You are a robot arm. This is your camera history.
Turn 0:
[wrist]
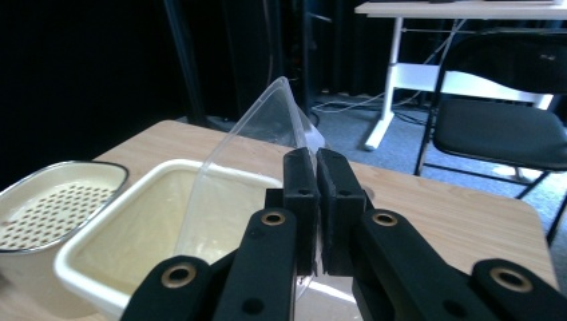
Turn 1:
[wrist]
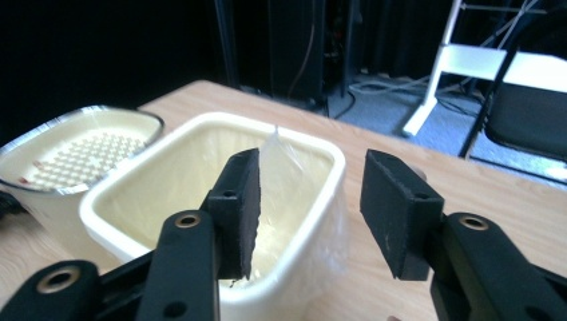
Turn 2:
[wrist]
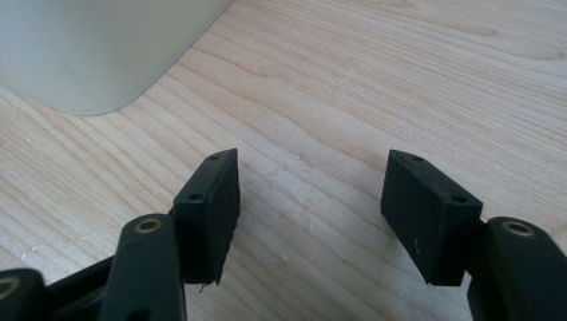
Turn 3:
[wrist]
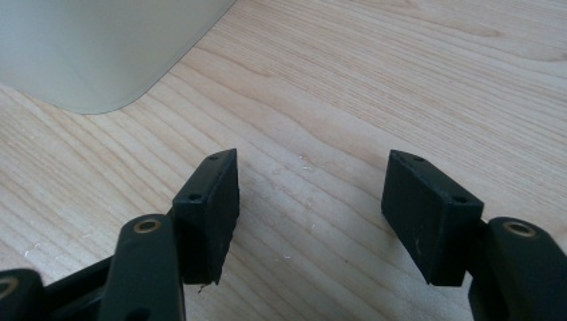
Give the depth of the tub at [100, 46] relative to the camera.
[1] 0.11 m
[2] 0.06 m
[1] 0.11 m
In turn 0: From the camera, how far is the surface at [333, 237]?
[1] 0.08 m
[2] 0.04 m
[1] 0.08 m
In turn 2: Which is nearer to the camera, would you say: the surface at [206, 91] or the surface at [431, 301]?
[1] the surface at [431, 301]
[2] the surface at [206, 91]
[1] the surface at [431, 301]
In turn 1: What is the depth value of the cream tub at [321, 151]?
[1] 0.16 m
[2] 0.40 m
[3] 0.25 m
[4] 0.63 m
[3] 0.25 m
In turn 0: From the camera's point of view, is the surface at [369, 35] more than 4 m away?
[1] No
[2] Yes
[1] No
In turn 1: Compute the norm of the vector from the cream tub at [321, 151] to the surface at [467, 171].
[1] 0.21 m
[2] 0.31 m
[2] 0.31 m
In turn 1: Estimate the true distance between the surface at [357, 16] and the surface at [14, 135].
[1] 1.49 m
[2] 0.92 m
[1] 1.49 m
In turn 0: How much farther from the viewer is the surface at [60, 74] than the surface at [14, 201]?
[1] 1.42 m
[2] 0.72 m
[2] 0.72 m
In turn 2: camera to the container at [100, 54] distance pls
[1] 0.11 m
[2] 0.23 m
[1] 0.11 m
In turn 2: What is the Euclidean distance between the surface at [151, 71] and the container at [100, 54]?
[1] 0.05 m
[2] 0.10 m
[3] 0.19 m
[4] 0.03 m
[4] 0.03 m
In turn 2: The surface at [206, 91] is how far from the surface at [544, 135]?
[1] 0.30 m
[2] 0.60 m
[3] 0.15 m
[3] 0.15 m
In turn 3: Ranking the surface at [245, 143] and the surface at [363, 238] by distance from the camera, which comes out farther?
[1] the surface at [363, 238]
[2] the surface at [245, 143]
[2] the surface at [245, 143]
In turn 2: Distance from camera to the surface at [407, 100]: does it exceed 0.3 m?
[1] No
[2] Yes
[1] No
